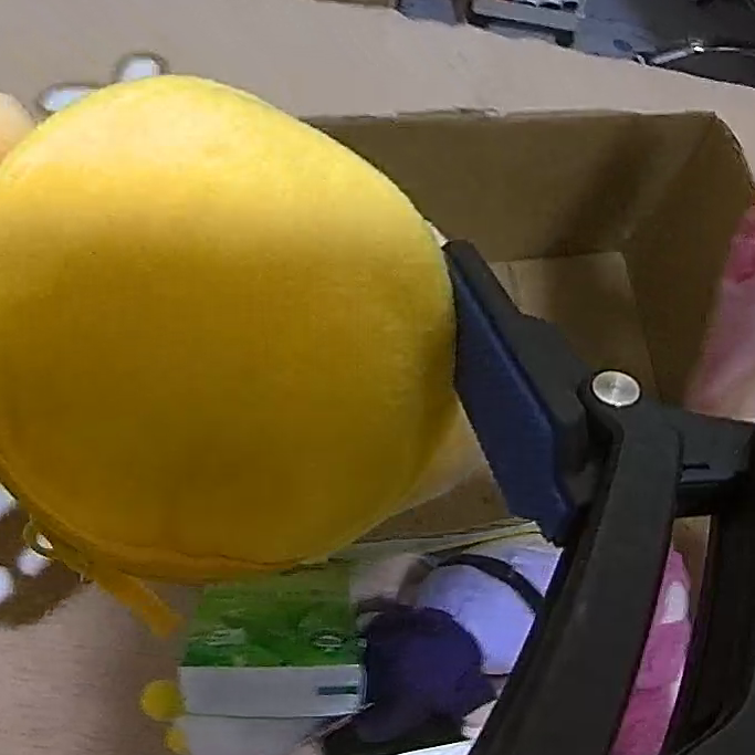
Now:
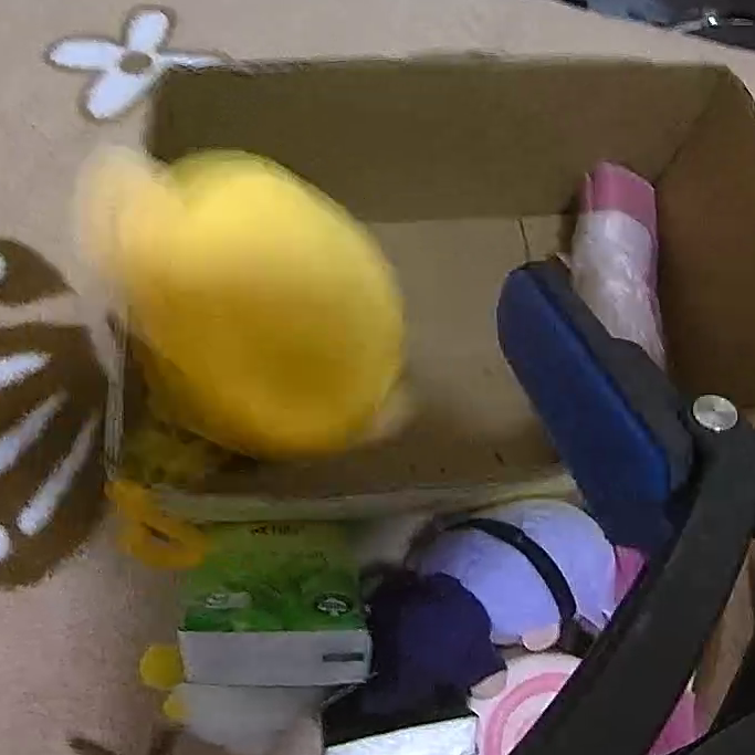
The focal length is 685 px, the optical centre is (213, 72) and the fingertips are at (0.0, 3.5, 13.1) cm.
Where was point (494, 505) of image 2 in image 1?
[484, 543]
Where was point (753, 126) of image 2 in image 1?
[739, 171]
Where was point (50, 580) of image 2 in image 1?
[51, 619]
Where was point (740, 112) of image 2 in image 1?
[726, 158]
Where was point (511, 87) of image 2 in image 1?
[499, 142]
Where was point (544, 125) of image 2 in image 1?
[532, 179]
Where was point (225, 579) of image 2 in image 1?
[224, 616]
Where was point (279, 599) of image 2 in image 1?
[276, 635]
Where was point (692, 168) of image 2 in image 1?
[678, 213]
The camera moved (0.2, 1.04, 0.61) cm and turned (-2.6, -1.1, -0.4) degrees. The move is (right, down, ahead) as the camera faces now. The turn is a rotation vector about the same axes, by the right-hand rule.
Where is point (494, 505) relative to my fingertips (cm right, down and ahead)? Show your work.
Match in image 1: (484, 543)
Lens distortion: too large to triangulate
Depth by eye ≈ 19.4 cm
Right of the camera ≈ 10.1 cm
Down from the camera ≈ 15.6 cm
Offset = (right, down, depth) − fingertips = (10.1, 15.6, 19.4) − (0.0, 3.5, 13.1) = (10.1, 12.1, 6.3) cm
Between the fingers? no
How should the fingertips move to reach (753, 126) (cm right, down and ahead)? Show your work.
Match in image 1: (739, 171)
Lens distortion: too large to triangulate
Depth by eye ≈ 21.1 cm
Right of the camera ≈ 21.8 cm
Down from the camera ≈ 2.2 cm
Offset = (right, down, depth) − fingertips = (21.8, 2.2, 21.1) − (0.0, 3.5, 13.1) = (21.8, -1.3, 8.0) cm
Between the fingers? no
